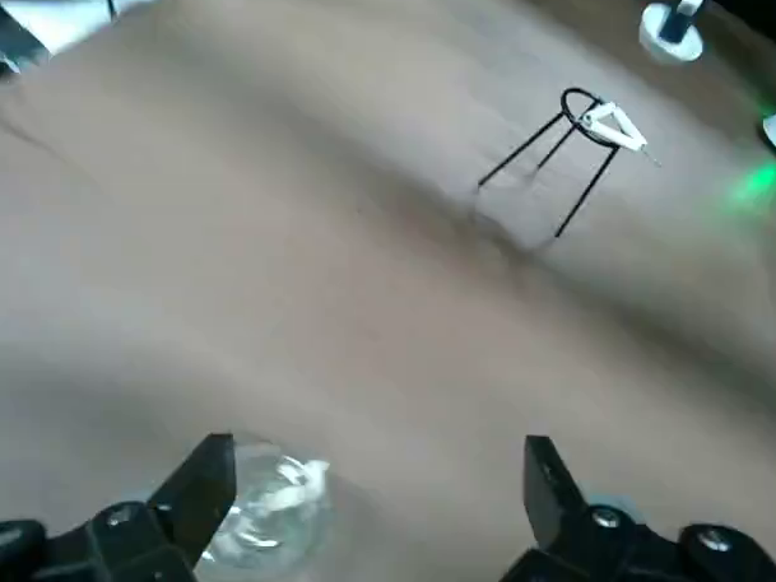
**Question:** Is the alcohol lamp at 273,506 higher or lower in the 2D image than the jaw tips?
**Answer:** The alcohol lamp at 273,506 is lower in the 2D image.

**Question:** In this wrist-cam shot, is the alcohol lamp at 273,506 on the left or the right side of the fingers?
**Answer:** Left!

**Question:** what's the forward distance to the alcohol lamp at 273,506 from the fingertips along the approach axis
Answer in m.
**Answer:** 0.151 metres forward.

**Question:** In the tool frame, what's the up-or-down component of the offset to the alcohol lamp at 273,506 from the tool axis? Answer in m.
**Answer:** Nudge it 0.116 metres down.

